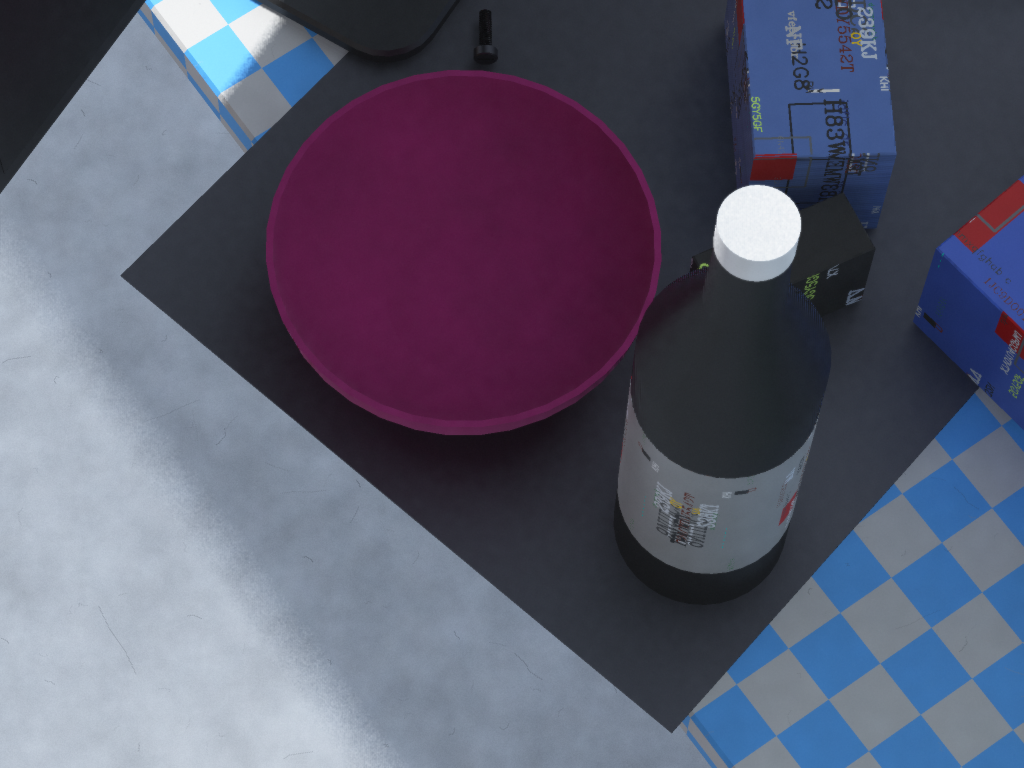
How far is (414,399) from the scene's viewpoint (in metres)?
1.454

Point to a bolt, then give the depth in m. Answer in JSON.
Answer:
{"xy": [485, 40], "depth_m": 1.532}

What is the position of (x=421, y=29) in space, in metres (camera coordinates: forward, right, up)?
(1.531, -0.042, 0.164)

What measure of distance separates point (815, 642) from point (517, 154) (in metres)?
0.259

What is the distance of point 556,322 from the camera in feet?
4.851

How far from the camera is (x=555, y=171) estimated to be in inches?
58.54

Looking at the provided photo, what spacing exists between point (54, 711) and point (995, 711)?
2.917 ft

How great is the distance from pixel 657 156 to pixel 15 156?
310 millimetres

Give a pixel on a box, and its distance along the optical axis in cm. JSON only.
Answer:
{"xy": [811, 100], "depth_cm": 144.7}

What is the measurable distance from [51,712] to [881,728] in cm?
86.5

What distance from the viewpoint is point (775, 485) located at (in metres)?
1.319

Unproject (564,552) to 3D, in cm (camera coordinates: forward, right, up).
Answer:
(144.2, 2.3, -7.4)

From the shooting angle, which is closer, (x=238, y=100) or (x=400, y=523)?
(x=238, y=100)

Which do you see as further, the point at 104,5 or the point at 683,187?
the point at 683,187

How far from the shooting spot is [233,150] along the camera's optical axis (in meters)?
2.309

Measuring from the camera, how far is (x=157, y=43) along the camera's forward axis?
7.680ft

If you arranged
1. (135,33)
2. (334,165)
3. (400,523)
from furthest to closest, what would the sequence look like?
(135,33) > (400,523) > (334,165)

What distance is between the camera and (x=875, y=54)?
145.6cm

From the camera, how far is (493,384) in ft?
4.810
